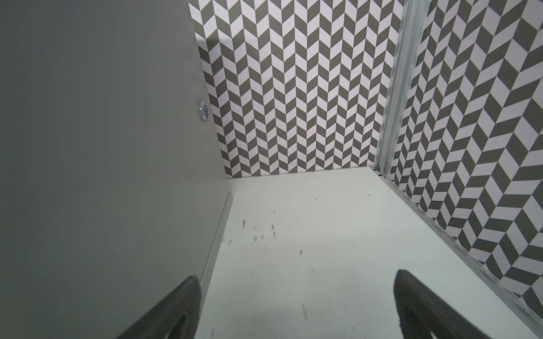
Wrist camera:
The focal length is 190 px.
Q: For this image, determine the depth of the spot at pixel [153, 112]. Round it. Write numbers in words.
A: Seventeen centimetres
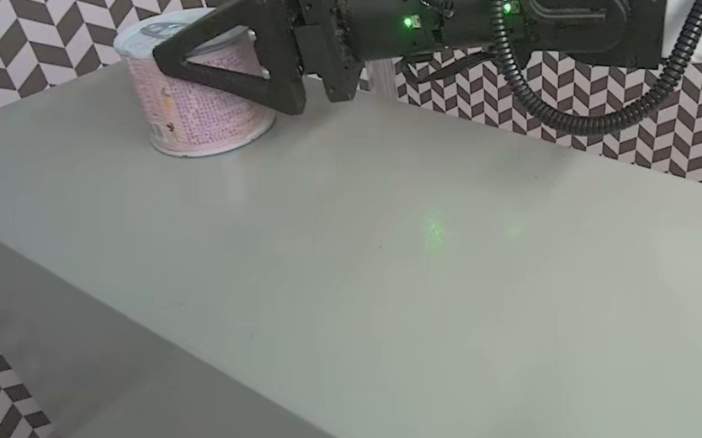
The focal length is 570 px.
Q: For this image, determine the depth of the spot at pixel [512, 303]. Round it. Write numbers in words.
A: Twenty-five centimetres
